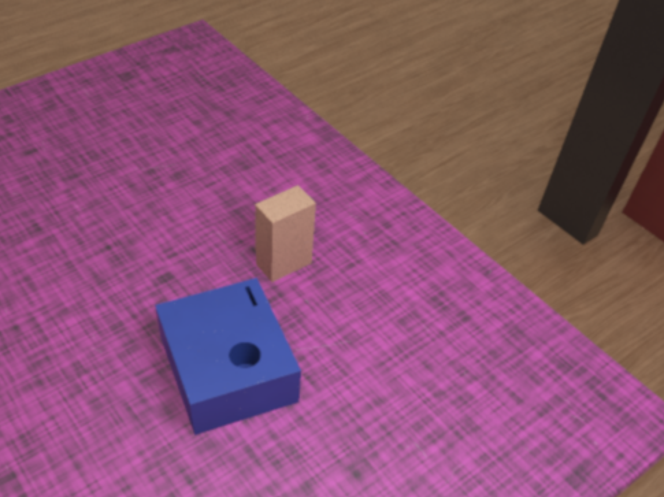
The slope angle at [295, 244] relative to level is 90°.
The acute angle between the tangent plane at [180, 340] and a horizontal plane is 0°.
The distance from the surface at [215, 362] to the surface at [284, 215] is 18.0 centimetres.
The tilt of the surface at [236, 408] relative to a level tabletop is 90°.
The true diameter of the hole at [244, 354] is 3.1 centimetres.
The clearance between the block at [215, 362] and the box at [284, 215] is 4.5 centimetres.
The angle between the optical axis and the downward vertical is 44°.
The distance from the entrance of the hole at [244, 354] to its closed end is 3.8 centimetres.
